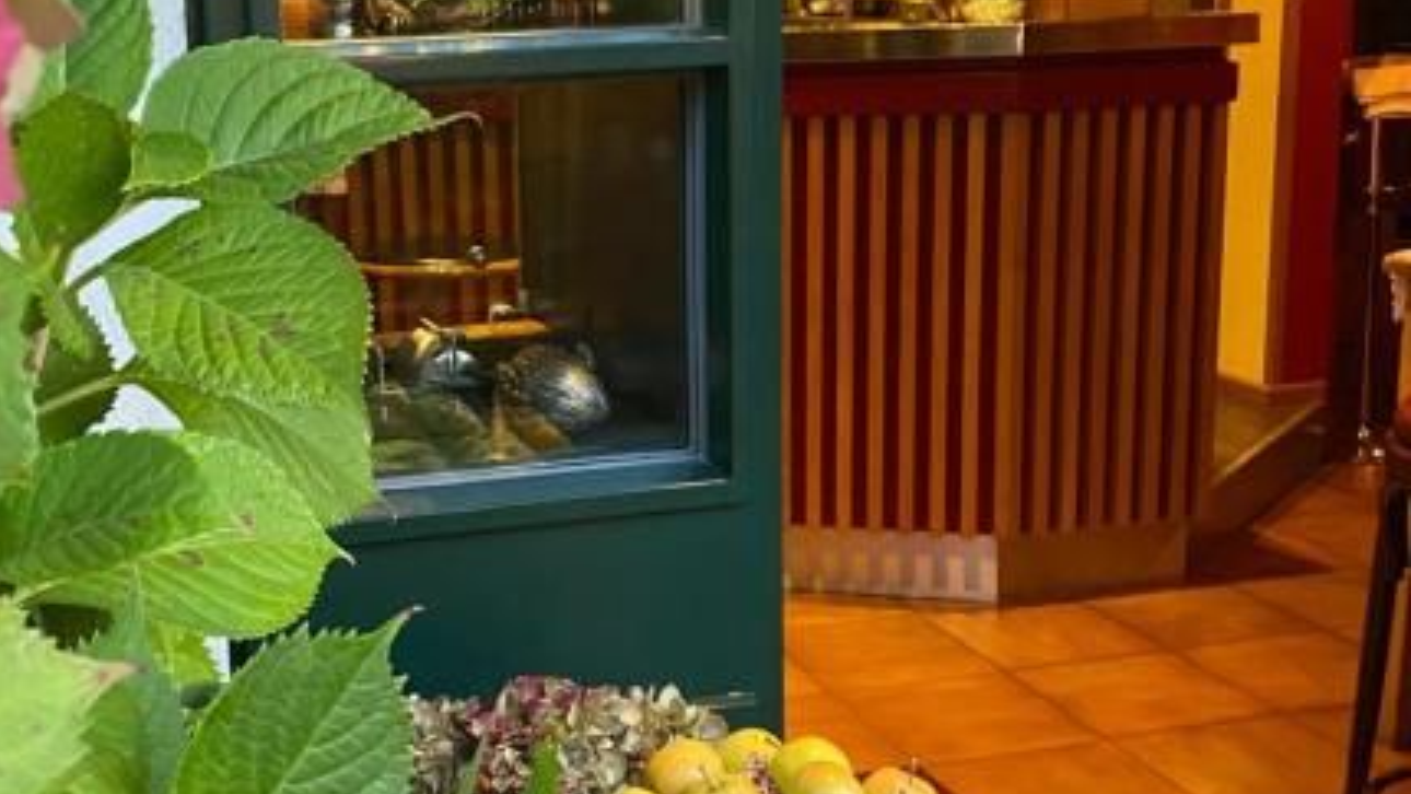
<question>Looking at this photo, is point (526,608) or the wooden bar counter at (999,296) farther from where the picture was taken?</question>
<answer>The wooden bar counter at (999,296), it's more distant.</answer>
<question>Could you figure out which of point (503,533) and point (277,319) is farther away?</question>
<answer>That's point (503,533).</answer>
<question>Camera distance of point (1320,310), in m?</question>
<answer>Around 5.31 metres.</answer>
